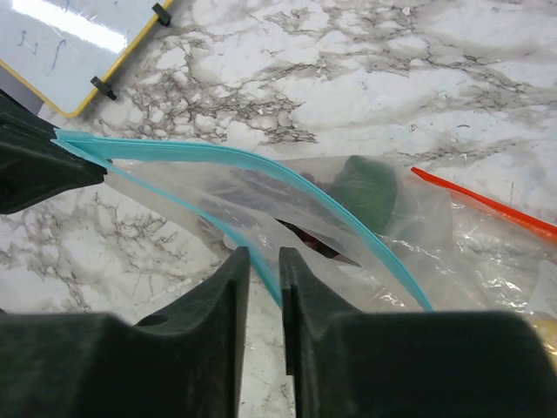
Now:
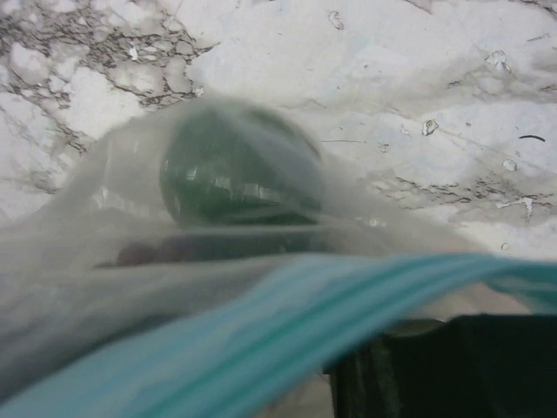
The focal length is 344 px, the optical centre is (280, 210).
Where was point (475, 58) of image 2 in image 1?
[432, 94]
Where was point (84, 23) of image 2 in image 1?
[234, 100]
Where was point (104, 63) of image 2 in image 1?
[245, 117]
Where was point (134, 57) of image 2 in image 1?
[261, 113]
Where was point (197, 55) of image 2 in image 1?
[294, 108]
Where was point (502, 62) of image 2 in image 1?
[445, 94]
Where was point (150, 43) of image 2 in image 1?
[269, 105]
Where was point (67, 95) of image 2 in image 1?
[225, 135]
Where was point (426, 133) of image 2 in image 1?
[411, 130]
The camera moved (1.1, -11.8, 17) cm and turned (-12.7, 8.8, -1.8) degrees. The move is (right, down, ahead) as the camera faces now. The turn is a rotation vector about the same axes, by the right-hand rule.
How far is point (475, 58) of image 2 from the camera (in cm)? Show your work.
In image 1: (432, 94)
Lens distortion: small
With the camera's turn undone = (432, 94) rotated by (12.7, -8.8, 1.8) degrees = (389, 15)
Parallax in x = 389 - 475 = -86 px
Pixels from centre = 389 - 280 = 109 px
Depth = (focal length * move right - pixels from centre * move ahead) / parallax = (344 * 1.1 - 109 * 17) / (-86) = (378.4 - 1853) / (-86) = -1474.6 / (-86) = 17.1 cm
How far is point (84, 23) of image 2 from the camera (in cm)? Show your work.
In image 1: (234, 100)
Lens distortion: small
With the camera's turn undone = (234, 100) rotated by (12.7, -8.8, 1.8) degrees = (176, -1)
Parallax in x = 176 - 84 = 92 px
Pixels from centre = 176 - 280 = -104 px
Depth = (focal length * move right - pixels from centre * move ahead) / parallax = (344 * 1.1 - (-104) * 17) / 92 = (378.4 - (-1768)) / 92 = 2146.4 / 92 = 23.3 cm
